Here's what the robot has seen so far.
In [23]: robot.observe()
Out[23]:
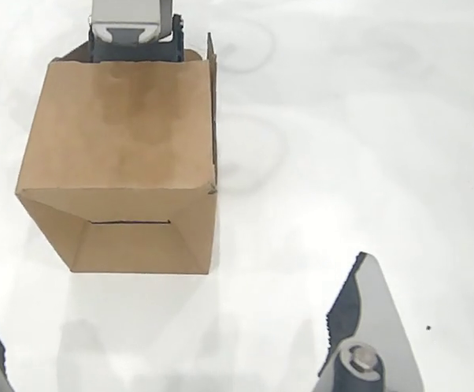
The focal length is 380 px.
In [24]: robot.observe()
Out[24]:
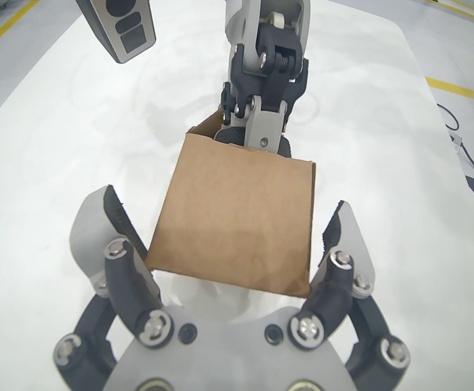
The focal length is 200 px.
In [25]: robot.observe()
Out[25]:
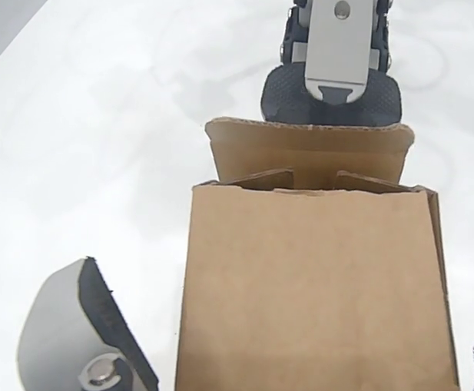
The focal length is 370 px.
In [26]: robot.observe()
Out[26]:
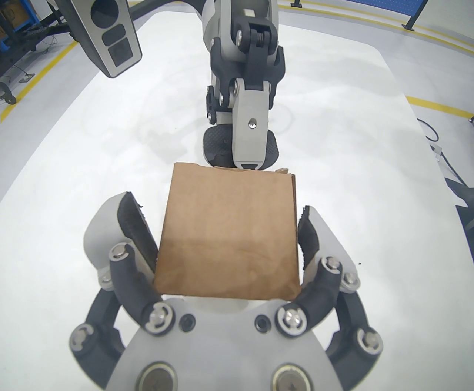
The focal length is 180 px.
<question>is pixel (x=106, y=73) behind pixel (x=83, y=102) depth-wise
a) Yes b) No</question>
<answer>b)</answer>
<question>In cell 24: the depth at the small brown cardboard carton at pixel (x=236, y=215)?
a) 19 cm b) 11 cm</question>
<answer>b)</answer>
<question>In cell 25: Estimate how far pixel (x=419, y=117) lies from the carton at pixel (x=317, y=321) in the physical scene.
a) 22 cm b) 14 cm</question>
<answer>a)</answer>
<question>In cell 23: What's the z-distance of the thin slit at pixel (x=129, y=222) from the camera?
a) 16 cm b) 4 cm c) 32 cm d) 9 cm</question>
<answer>a)</answer>
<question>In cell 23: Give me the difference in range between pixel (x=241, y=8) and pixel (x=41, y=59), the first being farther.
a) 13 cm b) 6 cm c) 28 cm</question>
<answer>b)</answer>
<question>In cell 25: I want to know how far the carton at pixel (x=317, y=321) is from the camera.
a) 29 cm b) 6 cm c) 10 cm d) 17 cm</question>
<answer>c)</answer>
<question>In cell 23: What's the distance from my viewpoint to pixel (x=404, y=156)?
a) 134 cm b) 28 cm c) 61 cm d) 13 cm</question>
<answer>b)</answer>
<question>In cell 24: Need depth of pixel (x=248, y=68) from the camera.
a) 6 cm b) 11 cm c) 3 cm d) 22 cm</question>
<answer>b)</answer>
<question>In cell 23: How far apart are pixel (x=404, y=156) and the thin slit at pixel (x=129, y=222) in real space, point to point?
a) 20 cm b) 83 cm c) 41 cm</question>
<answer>a)</answer>
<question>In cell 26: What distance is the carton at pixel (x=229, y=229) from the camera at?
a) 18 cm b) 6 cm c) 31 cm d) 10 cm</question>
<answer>d)</answer>
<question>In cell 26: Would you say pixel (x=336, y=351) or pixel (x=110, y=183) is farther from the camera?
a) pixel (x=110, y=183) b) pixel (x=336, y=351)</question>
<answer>a)</answer>
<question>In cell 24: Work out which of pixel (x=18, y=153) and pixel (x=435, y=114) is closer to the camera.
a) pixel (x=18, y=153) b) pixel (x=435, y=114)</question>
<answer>a)</answer>
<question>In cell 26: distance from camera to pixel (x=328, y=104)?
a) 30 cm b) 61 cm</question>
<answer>a)</answer>
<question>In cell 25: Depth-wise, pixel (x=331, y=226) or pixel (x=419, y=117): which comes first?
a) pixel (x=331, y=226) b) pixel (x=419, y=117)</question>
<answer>a)</answer>
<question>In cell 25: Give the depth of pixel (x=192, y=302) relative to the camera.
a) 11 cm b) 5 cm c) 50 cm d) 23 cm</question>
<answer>a)</answer>
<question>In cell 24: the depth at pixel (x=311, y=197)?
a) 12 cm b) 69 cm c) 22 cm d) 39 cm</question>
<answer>a)</answer>
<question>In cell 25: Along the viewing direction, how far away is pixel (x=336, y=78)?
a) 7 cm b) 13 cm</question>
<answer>b)</answer>
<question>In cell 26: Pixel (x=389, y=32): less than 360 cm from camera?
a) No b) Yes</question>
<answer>b)</answer>
